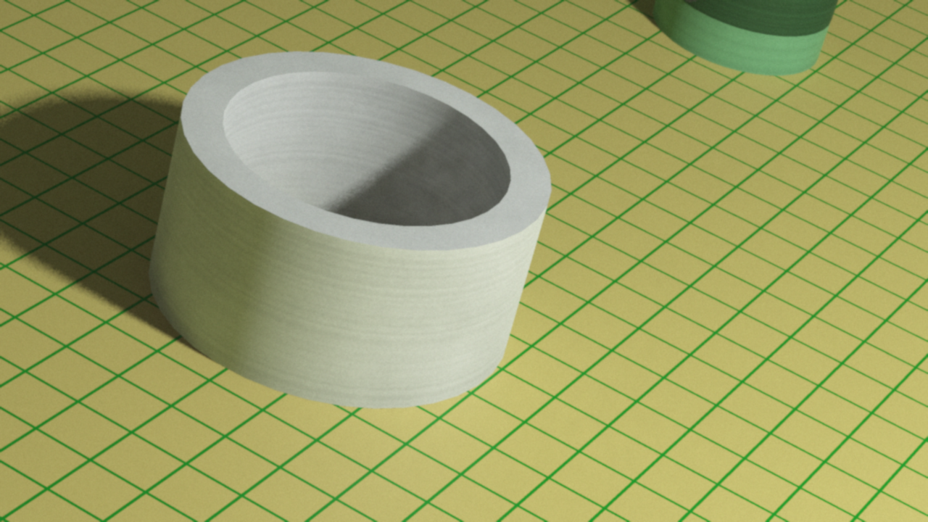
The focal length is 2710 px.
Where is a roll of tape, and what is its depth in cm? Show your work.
Position in the image: (333, 272)
Opposite edges: (167, 179), (524, 281)
Size in the image = √((524 − 167)² + (281 − 179)²) = 371 px
Physical size ≈ 9.5 cm
Depth = focal length × physical size / size in the image = 2710 × 9.5 / 371 = 69.4 cm
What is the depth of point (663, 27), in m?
0.91
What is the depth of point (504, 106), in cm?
84.1
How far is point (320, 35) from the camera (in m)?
0.85
